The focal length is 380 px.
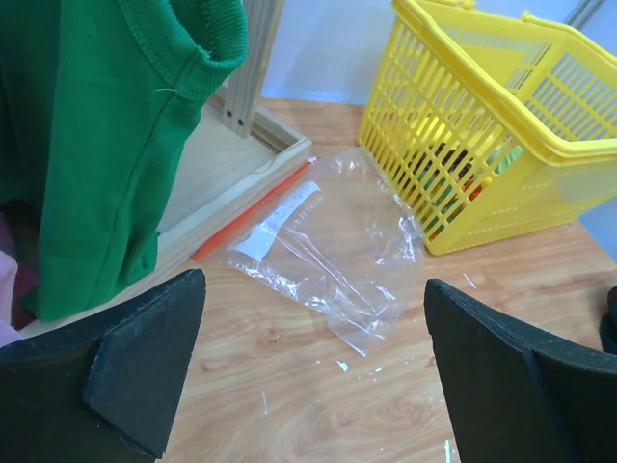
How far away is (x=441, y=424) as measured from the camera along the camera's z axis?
1.309 ft

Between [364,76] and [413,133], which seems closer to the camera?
[413,133]

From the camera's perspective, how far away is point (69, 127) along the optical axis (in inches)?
6.82

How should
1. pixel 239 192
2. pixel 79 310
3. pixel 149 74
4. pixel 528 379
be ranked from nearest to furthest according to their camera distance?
1. pixel 528 379
2. pixel 149 74
3. pixel 79 310
4. pixel 239 192

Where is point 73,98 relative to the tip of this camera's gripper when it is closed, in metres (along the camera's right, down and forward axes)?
(-0.105, -0.078, 0.013)

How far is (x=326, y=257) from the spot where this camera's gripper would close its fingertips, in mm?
324

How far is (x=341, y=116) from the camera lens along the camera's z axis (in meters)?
0.703

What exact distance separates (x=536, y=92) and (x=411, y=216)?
1.495 feet

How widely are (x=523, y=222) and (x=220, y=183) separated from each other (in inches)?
17.52

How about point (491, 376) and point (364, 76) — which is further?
point (364, 76)

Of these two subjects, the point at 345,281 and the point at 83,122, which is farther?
the point at 345,281

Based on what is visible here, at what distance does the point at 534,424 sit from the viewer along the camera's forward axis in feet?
0.241

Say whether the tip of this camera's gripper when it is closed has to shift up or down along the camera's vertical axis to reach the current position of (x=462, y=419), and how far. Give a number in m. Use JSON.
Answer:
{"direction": "down", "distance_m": 0.035}

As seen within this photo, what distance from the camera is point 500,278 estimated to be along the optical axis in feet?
1.875

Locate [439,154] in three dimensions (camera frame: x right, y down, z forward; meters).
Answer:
(0.163, -0.105, 0.493)

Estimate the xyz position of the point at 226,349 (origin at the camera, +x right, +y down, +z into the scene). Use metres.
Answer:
(-0.088, 0.114, 0.375)

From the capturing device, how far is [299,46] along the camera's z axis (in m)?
0.633

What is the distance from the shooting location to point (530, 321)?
0.537 m

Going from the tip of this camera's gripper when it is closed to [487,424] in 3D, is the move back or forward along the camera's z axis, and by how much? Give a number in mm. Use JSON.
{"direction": "back", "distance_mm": 56}

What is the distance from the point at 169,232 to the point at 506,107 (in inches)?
14.22

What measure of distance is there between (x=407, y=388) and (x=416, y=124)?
1.093ft

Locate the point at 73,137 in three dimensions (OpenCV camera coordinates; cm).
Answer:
(-11.4, -4.6, 17.7)

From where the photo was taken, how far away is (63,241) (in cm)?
22.7

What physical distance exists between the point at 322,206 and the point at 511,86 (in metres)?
0.519

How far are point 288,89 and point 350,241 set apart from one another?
0.345 metres

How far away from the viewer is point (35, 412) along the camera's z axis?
2.42 inches

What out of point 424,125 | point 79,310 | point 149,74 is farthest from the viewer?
point 424,125
